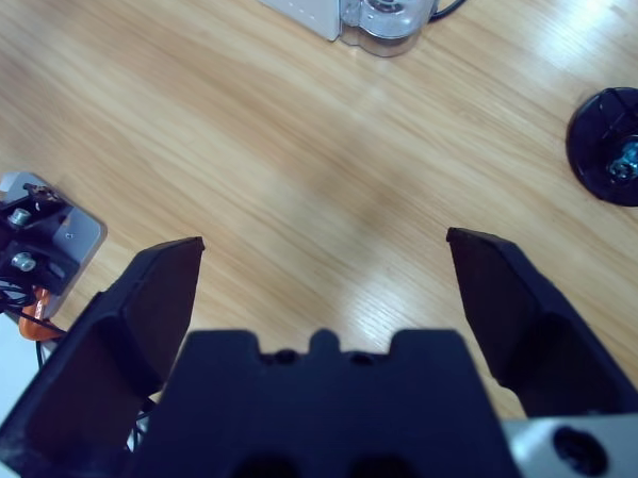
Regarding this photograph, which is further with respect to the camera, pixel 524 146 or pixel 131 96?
pixel 131 96

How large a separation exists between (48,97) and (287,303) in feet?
1.067

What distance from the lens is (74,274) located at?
302 millimetres

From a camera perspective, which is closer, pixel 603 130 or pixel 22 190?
pixel 603 130

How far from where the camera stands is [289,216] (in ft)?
0.989

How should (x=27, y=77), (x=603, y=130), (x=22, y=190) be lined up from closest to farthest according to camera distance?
(x=603, y=130)
(x=22, y=190)
(x=27, y=77)

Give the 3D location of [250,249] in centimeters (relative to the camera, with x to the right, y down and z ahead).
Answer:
(-6.5, 1.0, 30.1)

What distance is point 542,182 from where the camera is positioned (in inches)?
11.40

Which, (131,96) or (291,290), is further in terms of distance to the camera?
(131,96)

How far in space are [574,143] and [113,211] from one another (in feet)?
1.432

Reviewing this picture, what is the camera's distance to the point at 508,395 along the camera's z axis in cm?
27.5

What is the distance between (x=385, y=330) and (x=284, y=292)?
0.099 metres

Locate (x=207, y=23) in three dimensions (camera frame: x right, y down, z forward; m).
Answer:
(-0.111, -0.214, 0.325)

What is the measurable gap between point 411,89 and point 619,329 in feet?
0.953

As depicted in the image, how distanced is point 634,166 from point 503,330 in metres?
0.269

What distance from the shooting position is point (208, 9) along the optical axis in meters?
0.326

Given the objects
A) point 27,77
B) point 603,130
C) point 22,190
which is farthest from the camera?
point 27,77

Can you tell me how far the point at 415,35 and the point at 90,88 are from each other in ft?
1.060

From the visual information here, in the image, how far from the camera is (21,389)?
12.04 inches

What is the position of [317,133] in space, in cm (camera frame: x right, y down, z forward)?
(-0.1, -10.0, 30.7)

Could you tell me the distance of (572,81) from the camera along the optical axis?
0.296m

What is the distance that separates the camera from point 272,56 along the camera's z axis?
0.317 meters

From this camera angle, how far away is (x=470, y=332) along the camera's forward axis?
0.282 metres
